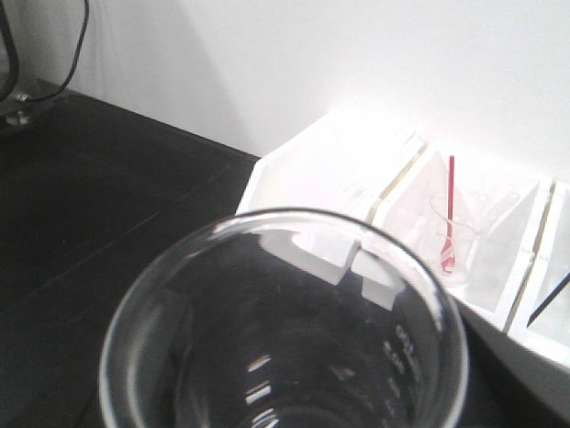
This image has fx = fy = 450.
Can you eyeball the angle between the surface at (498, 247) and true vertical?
20 deg
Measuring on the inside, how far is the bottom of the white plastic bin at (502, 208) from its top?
0.108 m
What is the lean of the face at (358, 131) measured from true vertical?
21 deg
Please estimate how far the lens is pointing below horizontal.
37 deg
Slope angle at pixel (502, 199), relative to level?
67 deg
